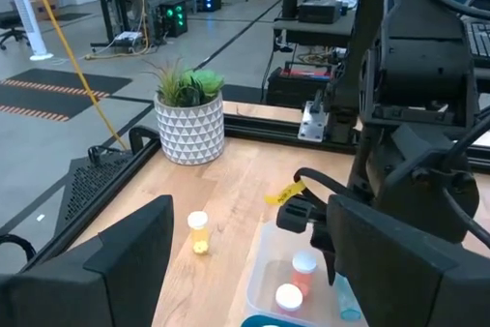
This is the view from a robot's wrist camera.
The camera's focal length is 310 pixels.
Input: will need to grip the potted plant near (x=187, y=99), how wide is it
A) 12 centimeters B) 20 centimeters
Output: A) 12 centimeters
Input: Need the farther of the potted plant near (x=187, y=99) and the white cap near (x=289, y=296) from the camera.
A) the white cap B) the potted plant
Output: B) the potted plant
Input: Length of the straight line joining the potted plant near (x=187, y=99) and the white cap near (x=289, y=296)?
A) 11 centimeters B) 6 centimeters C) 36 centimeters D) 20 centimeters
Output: C) 36 centimeters
